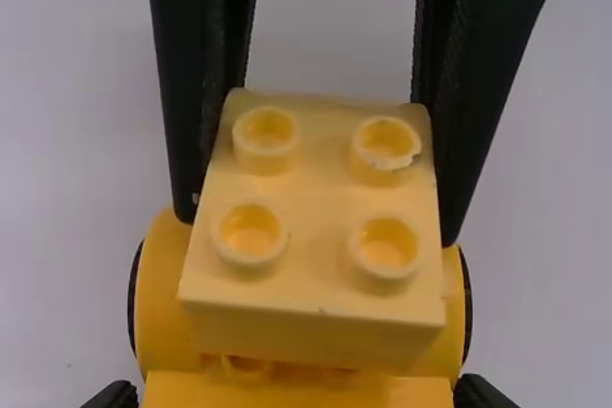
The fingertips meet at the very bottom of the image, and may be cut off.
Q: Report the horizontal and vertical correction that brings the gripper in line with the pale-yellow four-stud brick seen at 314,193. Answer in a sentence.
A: Jog 0.1 inches right and 1.7 inches up.
